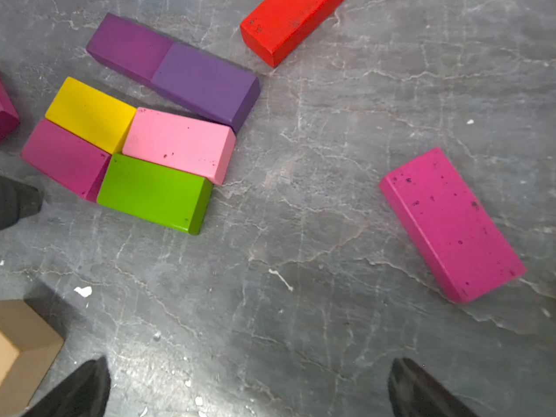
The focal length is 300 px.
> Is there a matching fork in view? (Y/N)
N
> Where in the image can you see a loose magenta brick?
(x=450, y=223)
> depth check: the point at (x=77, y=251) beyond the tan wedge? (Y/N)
Y
